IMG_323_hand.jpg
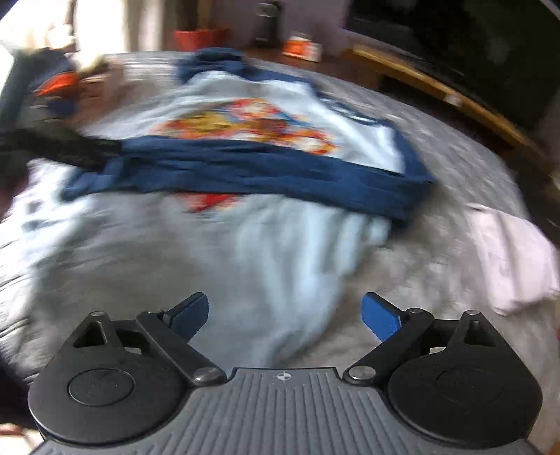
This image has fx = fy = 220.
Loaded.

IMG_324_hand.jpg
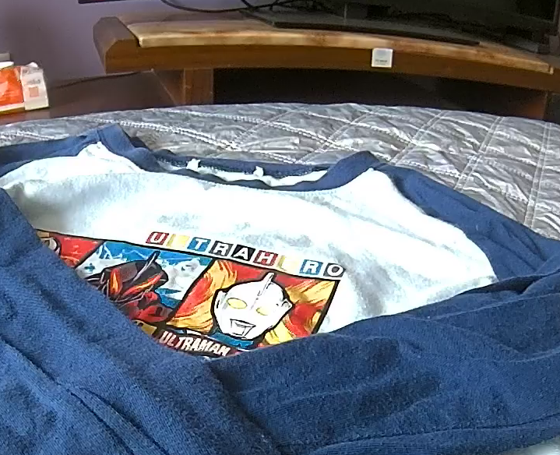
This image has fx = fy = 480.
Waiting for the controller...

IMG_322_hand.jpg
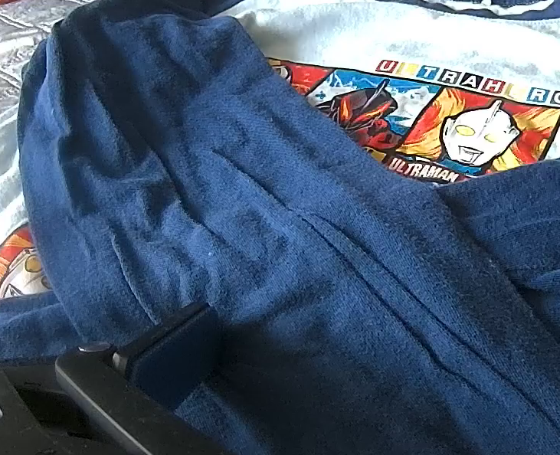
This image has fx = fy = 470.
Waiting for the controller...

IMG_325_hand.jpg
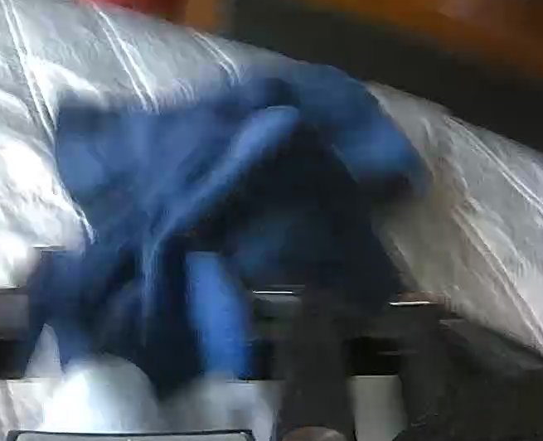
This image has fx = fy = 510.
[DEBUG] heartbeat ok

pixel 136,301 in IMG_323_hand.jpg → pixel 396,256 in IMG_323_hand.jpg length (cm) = 20.8
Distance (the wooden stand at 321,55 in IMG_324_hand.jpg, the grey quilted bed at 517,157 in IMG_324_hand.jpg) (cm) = 69.8
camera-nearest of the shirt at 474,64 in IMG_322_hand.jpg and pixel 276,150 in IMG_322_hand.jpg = pixel 276,150 in IMG_322_hand.jpg
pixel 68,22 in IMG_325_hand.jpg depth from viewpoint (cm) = 25.6
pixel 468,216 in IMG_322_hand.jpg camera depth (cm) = 14.4
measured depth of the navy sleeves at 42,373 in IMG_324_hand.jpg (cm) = 13.1
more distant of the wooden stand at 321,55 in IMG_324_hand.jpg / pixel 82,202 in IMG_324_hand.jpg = wooden stand at 321,55 in IMG_324_hand.jpg
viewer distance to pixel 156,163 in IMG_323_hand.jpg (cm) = 20.5
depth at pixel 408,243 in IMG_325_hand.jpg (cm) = 21.2
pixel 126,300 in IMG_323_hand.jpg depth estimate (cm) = 13.9
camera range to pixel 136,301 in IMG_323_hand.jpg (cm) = 14.1
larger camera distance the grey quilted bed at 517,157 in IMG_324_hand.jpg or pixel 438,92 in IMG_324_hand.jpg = pixel 438,92 in IMG_324_hand.jpg
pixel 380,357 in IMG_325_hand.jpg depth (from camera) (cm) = 9.2
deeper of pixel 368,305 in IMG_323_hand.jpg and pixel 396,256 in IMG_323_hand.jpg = pixel 396,256 in IMG_323_hand.jpg
